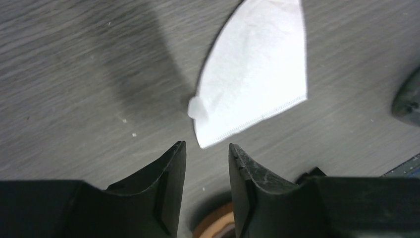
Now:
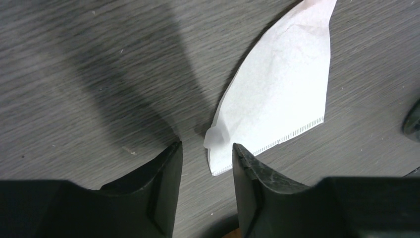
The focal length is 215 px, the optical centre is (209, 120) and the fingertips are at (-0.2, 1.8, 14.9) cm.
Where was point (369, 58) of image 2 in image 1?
[346, 36]
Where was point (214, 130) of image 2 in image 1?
[198, 102]
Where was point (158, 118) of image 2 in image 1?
[145, 88]
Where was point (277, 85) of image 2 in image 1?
[255, 59]
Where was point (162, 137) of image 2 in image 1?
[150, 107]
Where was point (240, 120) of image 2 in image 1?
[222, 92]
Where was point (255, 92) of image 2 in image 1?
[234, 65]
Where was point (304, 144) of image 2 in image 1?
[290, 121]
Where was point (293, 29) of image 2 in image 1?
[265, 5]
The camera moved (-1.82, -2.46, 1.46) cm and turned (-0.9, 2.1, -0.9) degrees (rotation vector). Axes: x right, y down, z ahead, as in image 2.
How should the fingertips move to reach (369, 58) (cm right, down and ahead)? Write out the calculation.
In image 1: (346, 36)
Lens distortion: small
With the camera's turn undone = (346, 36) rotated by (0.9, -2.1, 0.9) degrees = (337, 36)
Disparity in x = 337 − 369 = -32 px
Pixels from centre = 337 − 209 = 128 px
Depth = (focal length × move right − pixels from centre × move ahead) / disparity = (215 × (-1.82) − 128 × 1.46) / (-32) = (-391.3 − 186.88) / (-32) = -578.18 / (-32) = 18.1 cm
Right of the camera ≈ 13.7 cm
Down from the camera ≈ -5.3 cm
From the fingertips = (right, down, depth) − fingertips = (13.7, -5.3, 18.1) − (-0.2, 1.8, 14.9) = (13.9, -7.1, 3.2) cm
Between the fingers? no
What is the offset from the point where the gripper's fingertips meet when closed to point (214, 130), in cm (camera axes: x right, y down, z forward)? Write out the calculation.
In image 1: (198, 102)
Lens distortion: small
With the camera's turn undone = (198, 102) rotated by (0.9, -2.1, 0.9) degrees = (190, 98)
Disparity in y = 98 − 130 = -32 px
Pixels from centre = 98 − 120 = -22 px
Depth = (focal length × move down − pixels from centre × move ahead) / disparity = (215 × (-2.46) − (-22) × 1.46) / (-32) = (-528.9 − (-32.12)) / (-32) = -496.78 / (-32) = 15.5 cm
Right of the camera = (x − centre x) × depth / focal length = (214 − 209) × 15.5 / 215 = 0.4 cm
Down from the camera = (y − centre y) × depth / focal length = (130 − 120) × 15.5 / 215 = 0.7 cm
From the fingertips = (right, down, depth) − fingertips = (0.4, 0.7, 15.5) − (-0.2, 1.8, 14.9) = (0.6, -1.1, 0.6) cm
Between the fingers? maybe
